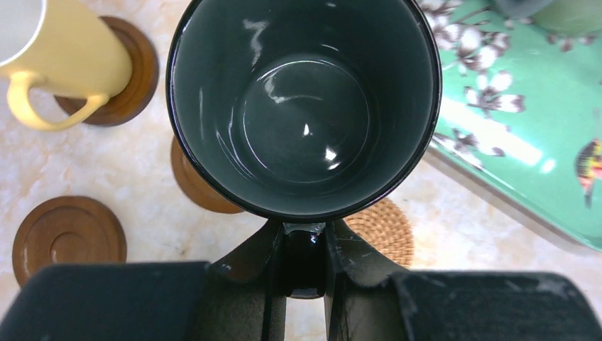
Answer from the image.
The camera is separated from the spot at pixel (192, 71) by 0.10 meters.
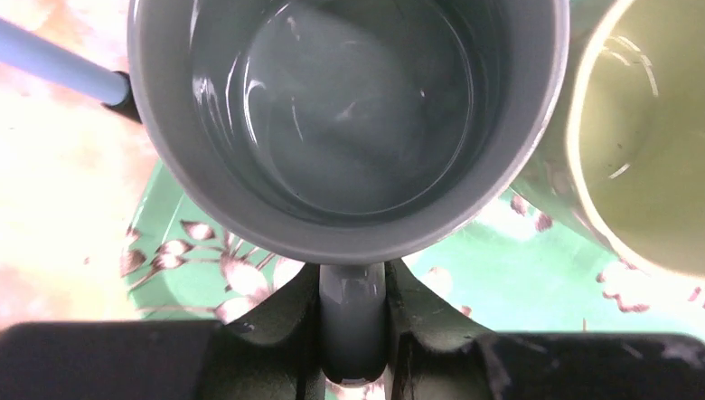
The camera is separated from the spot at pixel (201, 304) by 0.20 meters.
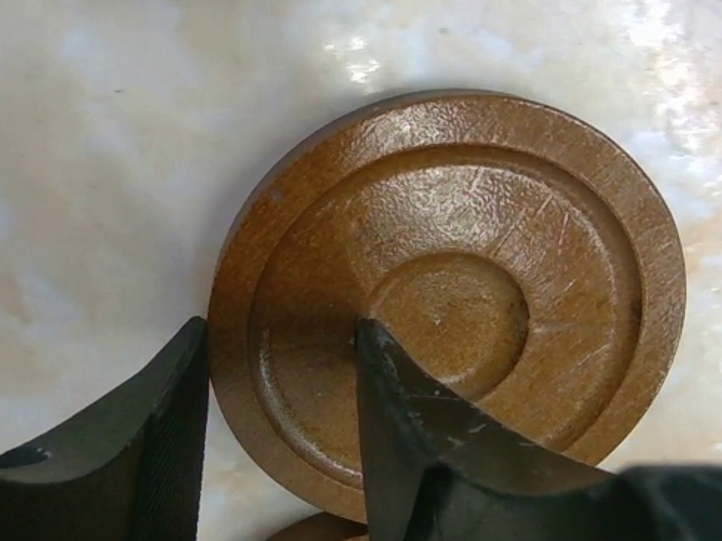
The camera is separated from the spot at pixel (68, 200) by 0.13 meters.
